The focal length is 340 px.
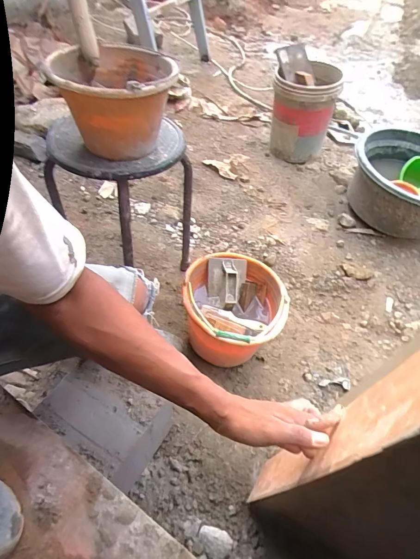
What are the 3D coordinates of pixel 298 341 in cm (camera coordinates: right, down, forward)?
(28.1, 19.7, 109.3)

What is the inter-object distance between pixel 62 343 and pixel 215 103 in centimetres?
192.2

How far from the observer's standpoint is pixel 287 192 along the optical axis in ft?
5.146

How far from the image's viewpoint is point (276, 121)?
165.4 cm

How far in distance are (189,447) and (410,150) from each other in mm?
1472

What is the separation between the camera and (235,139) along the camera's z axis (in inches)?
72.20

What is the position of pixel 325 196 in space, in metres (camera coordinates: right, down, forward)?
(0.531, -0.382, 1.586)

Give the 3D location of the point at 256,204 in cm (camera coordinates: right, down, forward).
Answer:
(19.9, -32.3, 149.0)

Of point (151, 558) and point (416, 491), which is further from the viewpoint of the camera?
point (151, 558)

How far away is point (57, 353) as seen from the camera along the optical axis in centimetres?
50.1

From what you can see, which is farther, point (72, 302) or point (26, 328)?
point (26, 328)

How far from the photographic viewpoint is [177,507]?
2.507ft

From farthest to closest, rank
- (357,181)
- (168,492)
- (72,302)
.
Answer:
1. (357,181)
2. (168,492)
3. (72,302)

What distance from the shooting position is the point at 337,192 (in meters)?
1.615

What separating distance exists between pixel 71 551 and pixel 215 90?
2.247 metres

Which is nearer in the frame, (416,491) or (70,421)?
(416,491)

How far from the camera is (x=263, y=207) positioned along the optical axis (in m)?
1.489

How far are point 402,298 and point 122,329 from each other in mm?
1154

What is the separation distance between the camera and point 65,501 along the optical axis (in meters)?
0.510

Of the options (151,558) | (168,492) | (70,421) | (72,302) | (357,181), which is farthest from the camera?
(357,181)

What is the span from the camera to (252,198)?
1.520m

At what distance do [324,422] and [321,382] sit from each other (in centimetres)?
59.9

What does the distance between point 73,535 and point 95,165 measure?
0.644 m
